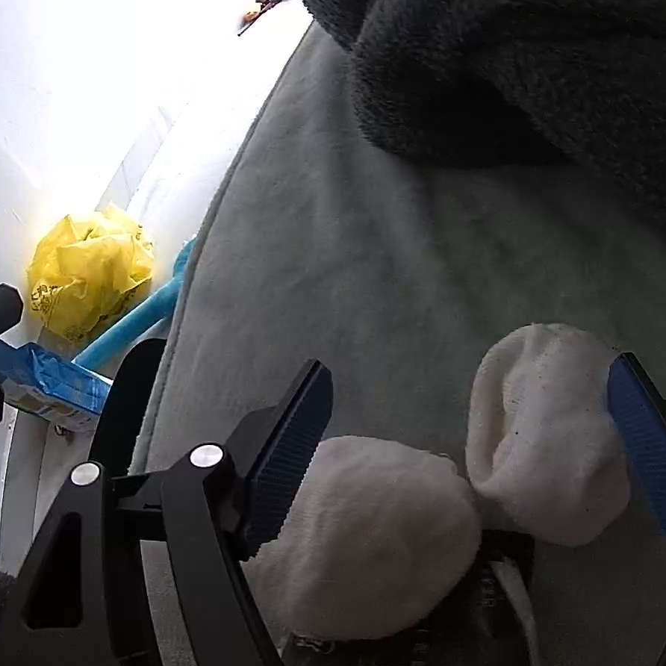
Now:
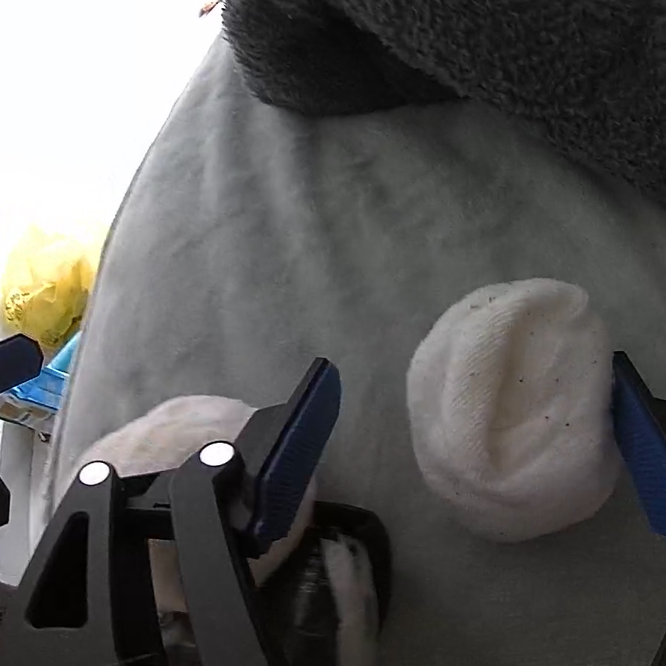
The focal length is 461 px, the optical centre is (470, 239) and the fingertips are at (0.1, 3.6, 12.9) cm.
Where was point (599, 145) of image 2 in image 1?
out of view
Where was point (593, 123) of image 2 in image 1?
out of view
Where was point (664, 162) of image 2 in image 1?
out of view
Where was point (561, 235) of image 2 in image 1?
[662, 299]
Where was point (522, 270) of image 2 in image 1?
[631, 328]
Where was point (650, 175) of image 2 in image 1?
out of view
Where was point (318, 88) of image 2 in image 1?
[438, 142]
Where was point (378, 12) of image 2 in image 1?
[539, 96]
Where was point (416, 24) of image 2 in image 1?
[575, 114]
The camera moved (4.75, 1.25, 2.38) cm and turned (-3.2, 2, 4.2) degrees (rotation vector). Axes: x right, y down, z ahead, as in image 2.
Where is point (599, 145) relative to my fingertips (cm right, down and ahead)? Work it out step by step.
Match in image 1: out of view, so can't triangulate
Estimated depth ≈ 14.9 cm
Right of the camera ≈ 4.4 cm
Down from the camera ≈ -3.2 cm
Offset = (right, down, depth) - fingertips = (4.4, -3.2, 14.9) - (0.1, 3.6, 12.9) = (4.3, -6.8, 2.0) cm
If I closed now, would that point be between the fingertips? no
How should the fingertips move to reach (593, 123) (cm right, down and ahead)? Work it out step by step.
Match in image 1: out of view, so can't triangulate
Estimated depth ≈ 14.4 cm
Right of the camera ≈ 4.1 cm
Down from the camera ≈ -3.8 cm
Offset = (right, down, depth) - fingertips = (4.1, -3.8, 14.4) - (0.1, 3.6, 12.9) = (4.0, -7.4, 1.5) cm
If I closed now, would that point be between the fingertips? no
